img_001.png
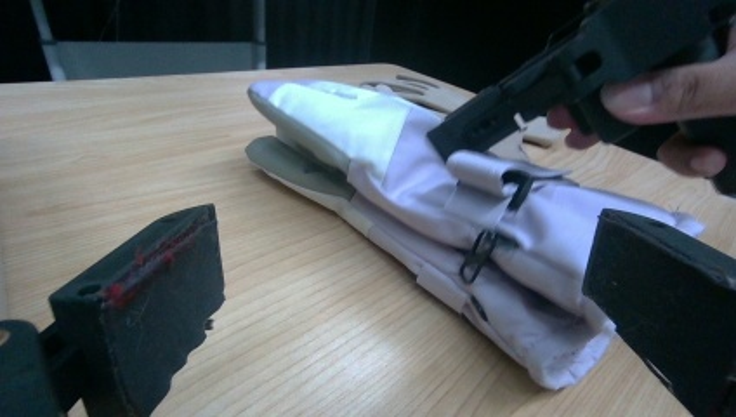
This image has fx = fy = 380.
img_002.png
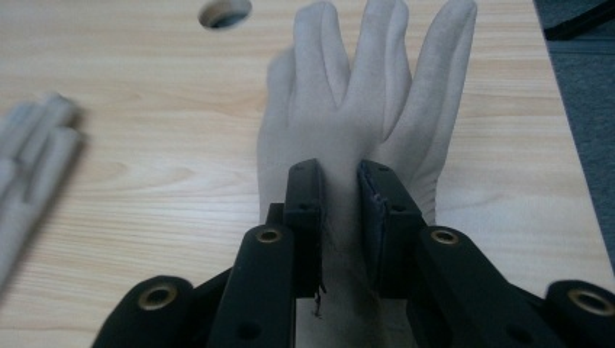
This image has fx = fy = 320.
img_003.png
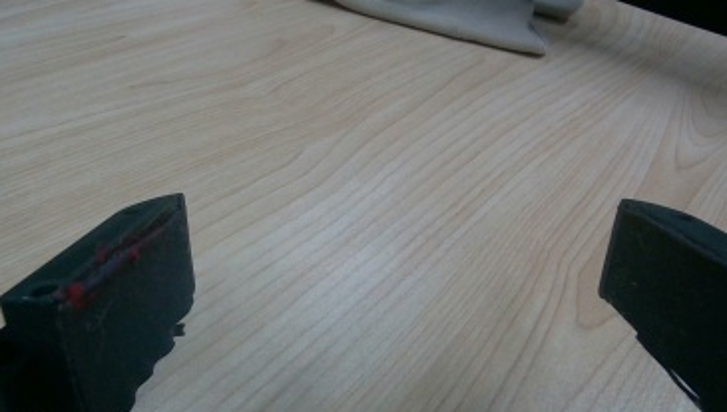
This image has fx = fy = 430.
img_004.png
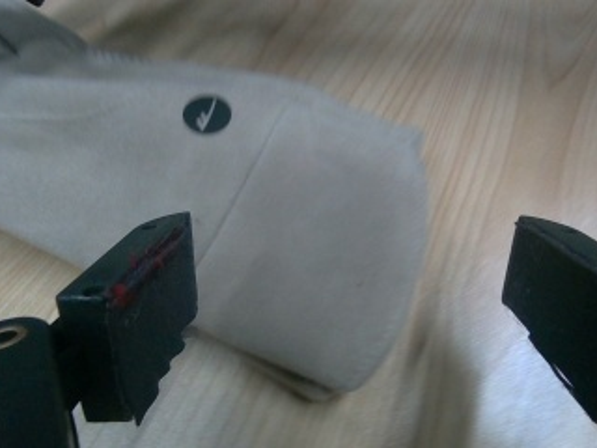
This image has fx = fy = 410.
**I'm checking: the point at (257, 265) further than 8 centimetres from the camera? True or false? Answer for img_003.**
true

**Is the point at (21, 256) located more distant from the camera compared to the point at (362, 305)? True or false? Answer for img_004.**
true

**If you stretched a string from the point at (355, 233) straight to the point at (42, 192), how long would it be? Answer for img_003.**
It comes to 12.1 centimetres.

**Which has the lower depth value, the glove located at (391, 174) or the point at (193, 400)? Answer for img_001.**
Looks like the point at (193, 400).

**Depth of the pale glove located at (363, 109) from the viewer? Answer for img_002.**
Looks like 12.7 centimetres.

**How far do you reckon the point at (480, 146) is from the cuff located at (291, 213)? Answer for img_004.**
Approximately 7.8 centimetres.

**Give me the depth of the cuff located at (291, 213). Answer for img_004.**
The cuff located at (291, 213) sits about 13.9 centimetres away.

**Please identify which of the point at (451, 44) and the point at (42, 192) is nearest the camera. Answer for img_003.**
The point at (42, 192) sits closer.

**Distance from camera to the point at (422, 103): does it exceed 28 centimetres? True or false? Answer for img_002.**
false

